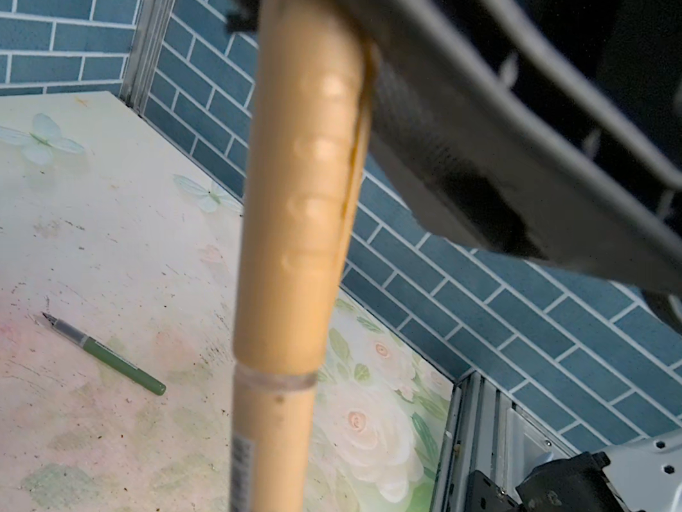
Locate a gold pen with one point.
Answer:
(270, 498)

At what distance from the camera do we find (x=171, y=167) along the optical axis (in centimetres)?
63.5

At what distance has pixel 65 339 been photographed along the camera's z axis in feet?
1.091

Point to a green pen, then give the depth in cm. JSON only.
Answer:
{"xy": [110, 356], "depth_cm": 34.0}

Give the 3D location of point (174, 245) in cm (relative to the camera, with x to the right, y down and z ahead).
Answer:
(-20.9, -1.1, 51.3)

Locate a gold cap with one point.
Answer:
[307,179]

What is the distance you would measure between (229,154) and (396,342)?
404 mm

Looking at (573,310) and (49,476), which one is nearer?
(49,476)

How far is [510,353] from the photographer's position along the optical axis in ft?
2.344

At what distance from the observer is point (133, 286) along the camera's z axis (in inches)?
16.72

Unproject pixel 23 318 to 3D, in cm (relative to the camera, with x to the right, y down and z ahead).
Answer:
(-27.3, 4.8, 32.2)

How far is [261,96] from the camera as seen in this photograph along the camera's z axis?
51mm

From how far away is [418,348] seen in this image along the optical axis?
75.3 cm

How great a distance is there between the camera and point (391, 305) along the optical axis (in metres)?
0.745

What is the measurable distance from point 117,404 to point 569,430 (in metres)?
0.682

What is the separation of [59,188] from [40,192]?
1.01 inches

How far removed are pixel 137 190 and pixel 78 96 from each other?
0.207 metres

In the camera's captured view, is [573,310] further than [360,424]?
Yes

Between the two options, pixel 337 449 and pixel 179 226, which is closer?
pixel 337 449

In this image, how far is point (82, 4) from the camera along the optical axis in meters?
0.583
